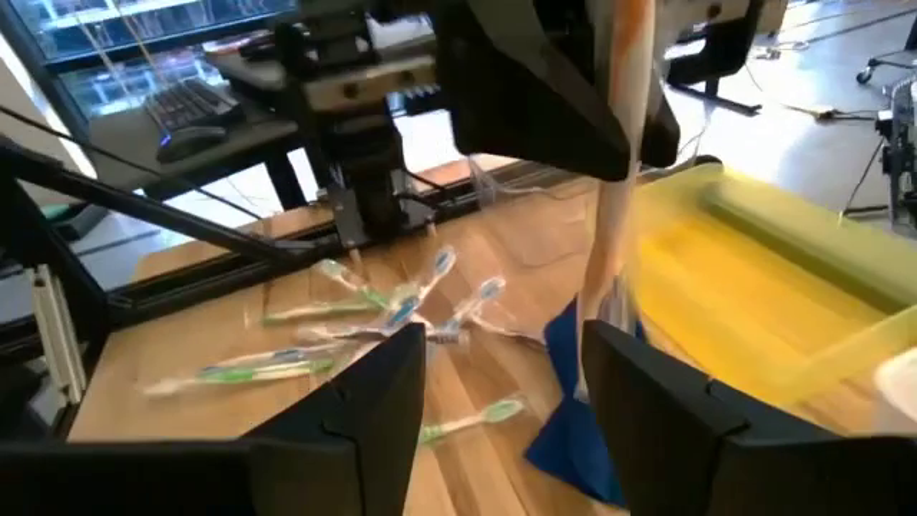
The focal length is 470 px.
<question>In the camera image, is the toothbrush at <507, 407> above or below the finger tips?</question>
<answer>Below</answer>
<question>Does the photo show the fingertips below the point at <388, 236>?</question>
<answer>Yes</answer>
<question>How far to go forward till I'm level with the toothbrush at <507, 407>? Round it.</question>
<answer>Approximately 0.22 m</answer>
